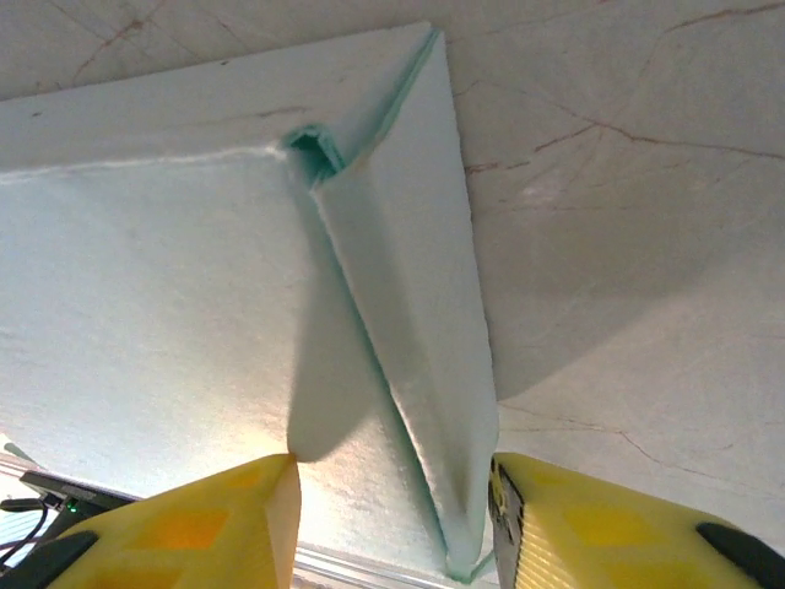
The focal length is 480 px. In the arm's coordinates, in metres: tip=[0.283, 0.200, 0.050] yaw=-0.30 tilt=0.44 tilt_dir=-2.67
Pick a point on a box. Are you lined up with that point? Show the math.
Box: at (149, 308)
Where the gripper would land: (394, 478)
Offset right in the image ≈ -0.039 m
Offset up in the image ≈ 0.036 m
Image right, in the arm's axes = (cos(yaw), sin(yaw)) = (cos(-0.30), sin(-0.30)) = (0.955, -0.296)
Image up, in the arm's axes = (-sin(yaw), cos(yaw)) = (0.296, 0.955)
Move = offset right × image right + offset up × image up = -0.039 × (0.955, -0.296) + 0.036 × (0.296, 0.955) = (-0.027, 0.046) m
New position = tip + move = (0.283, 0.200) + (-0.027, 0.046) = (0.256, 0.246) m
Distance to move = √((-0.027)² + 0.046²) = 0.053 m
Lined up (within 0.02 m)? 0.053 ≥ 0.02, so no
